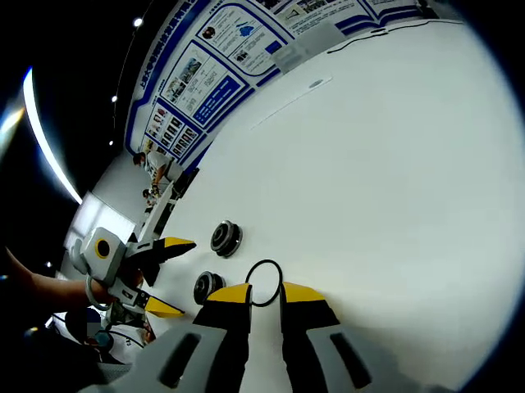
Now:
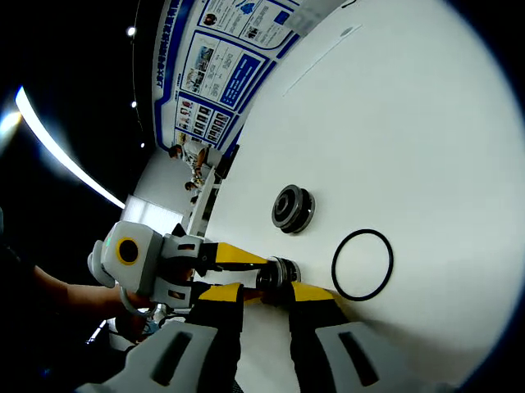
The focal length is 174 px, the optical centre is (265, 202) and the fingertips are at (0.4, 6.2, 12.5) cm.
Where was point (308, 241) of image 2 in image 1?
[232, 264]
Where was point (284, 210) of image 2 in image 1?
[219, 238]
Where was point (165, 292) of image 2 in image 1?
[120, 290]
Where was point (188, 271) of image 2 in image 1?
[139, 278]
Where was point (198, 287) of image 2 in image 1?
[142, 294]
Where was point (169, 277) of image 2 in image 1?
[125, 279]
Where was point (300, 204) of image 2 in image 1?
[230, 235]
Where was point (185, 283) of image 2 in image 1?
[134, 289]
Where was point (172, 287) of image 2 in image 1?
[125, 288]
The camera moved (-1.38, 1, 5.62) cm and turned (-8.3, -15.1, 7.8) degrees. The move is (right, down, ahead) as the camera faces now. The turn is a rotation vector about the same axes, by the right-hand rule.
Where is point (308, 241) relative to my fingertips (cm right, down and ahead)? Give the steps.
Same point in image 1: (232, 264)
Lens distortion: too large to triangulate
Estimated depth ≈ 13.8 cm
Right of the camera ≈ 3.5 cm
Down from the camera ≈ 3.3 cm
Offset = (right, down, depth) - fingertips = (3.5, 3.3, 13.8) - (0.4, 6.2, 12.5) = (3.1, -2.9, 1.3) cm
Between the fingers? no
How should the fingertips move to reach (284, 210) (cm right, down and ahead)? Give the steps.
Same point in image 1: (219, 238)
Lens distortion: too large to triangulate
Estimated depth ≈ 14.9 cm
Right of the camera = (x - centre x) × depth / focal length = (284 - 265) × 14.9 / 174 = 1.6 cm
Down from the camera = (y - centre y) × depth / focal length = (210 - 202) × 14.9 / 174 = 0.7 cm
Offset = (right, down, depth) - fingertips = (1.6, 0.7, 14.9) - (0.4, 6.2, 12.5) = (1.2, -5.5, 2.4) cm
Between the fingers? no
